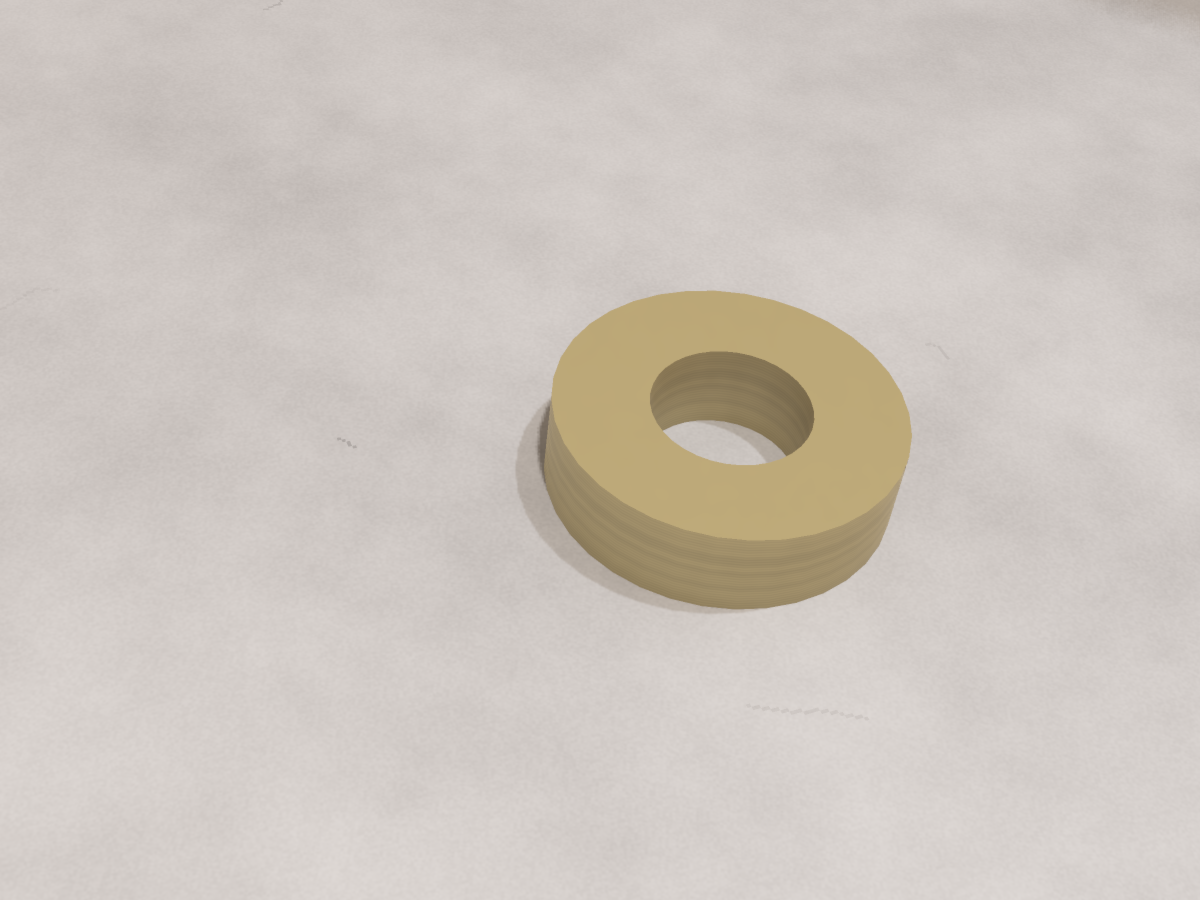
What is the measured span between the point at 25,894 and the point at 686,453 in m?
0.137

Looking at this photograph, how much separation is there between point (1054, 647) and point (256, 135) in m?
0.221

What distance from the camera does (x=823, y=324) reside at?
13.93 inches

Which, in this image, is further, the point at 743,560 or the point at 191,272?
the point at 191,272

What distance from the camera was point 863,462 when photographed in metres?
0.326

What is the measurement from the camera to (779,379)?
34.4 cm

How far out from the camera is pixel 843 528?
0.314 metres

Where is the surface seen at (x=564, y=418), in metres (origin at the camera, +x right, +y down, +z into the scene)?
(-0.007, -0.006, 0.326)

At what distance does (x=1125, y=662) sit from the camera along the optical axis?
0.322 m

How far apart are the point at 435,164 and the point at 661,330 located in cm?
9.4

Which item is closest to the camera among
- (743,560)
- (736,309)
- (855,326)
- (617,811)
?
(617,811)

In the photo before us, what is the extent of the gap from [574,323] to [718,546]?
0.084 m

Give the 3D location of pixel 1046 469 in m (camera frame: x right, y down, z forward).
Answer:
(0.092, 0.004, 0.357)

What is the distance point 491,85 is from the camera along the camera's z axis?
1.440 ft

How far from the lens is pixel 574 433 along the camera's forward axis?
0.324 m

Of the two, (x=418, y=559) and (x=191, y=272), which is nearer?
(x=418, y=559)

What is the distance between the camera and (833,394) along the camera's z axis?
339 mm

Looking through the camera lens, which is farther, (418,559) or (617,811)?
(418,559)

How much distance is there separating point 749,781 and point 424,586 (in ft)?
0.229

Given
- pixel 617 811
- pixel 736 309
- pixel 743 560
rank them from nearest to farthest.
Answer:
pixel 617 811
pixel 743 560
pixel 736 309

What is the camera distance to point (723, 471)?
320 millimetres

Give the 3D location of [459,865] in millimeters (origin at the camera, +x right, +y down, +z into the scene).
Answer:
(-23, 67, 277)

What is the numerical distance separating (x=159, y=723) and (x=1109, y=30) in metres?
0.338
